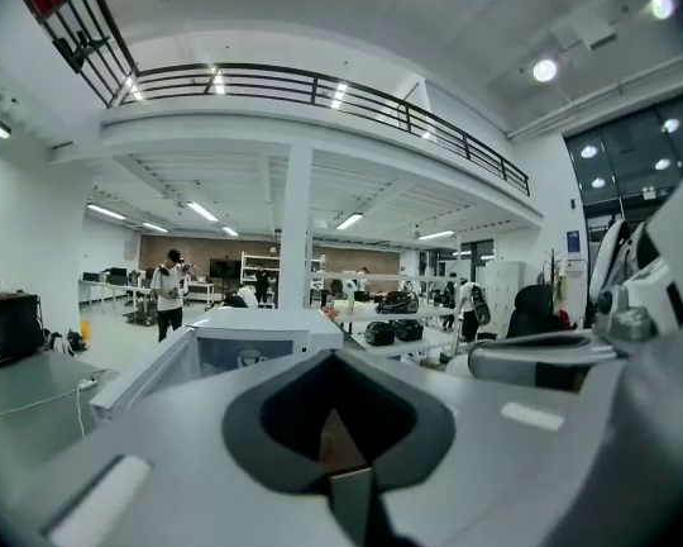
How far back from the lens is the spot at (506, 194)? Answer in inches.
around 99.0 in
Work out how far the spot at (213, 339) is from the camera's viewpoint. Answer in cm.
around 46.3 cm
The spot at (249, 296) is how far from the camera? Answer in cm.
around 482.5 cm
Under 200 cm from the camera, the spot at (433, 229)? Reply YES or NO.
NO
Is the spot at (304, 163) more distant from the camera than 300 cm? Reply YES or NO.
NO
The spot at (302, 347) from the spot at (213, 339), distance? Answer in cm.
around 25.7 cm
